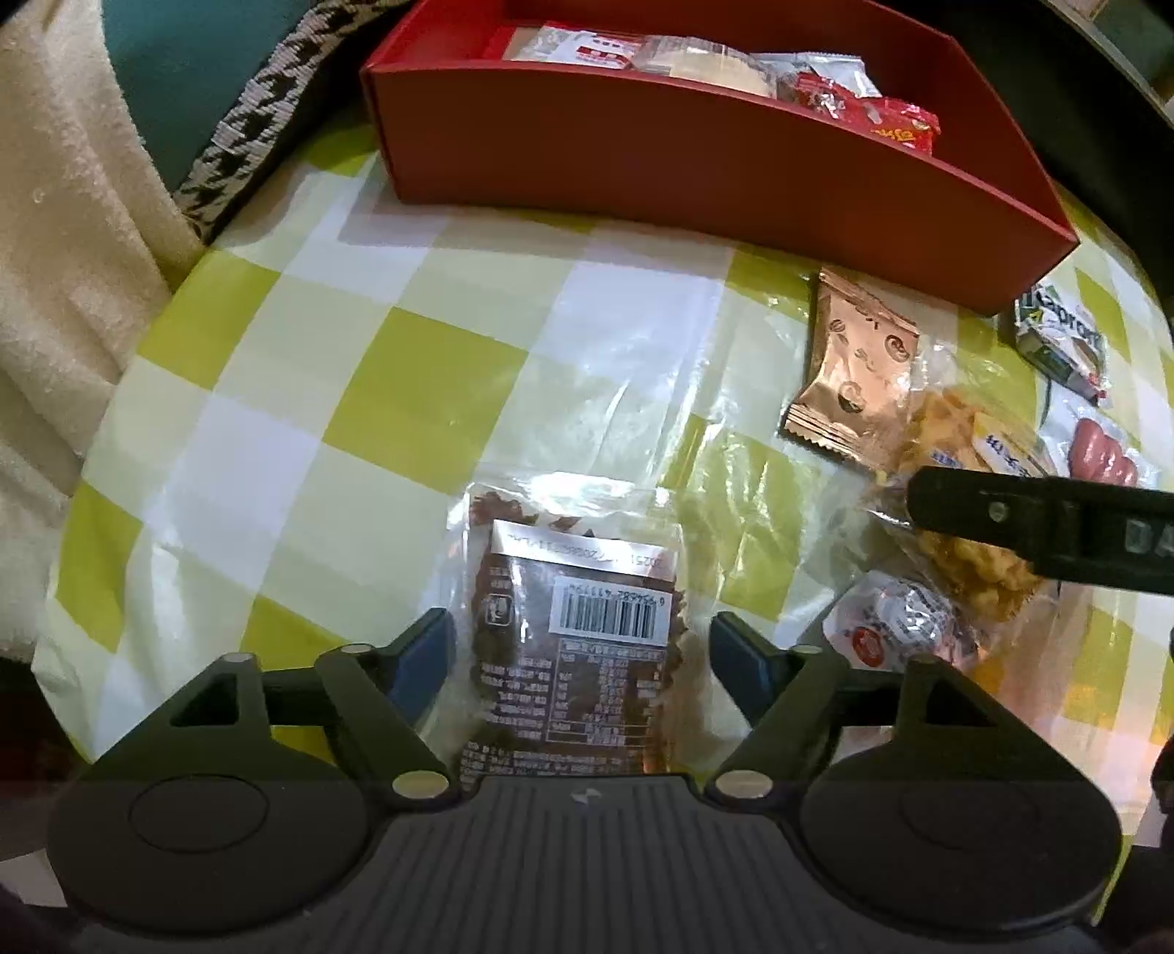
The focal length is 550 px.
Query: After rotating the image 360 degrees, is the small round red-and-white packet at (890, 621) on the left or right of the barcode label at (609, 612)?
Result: right
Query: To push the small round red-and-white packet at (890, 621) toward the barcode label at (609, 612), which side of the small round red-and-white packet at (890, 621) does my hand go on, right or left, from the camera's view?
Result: right
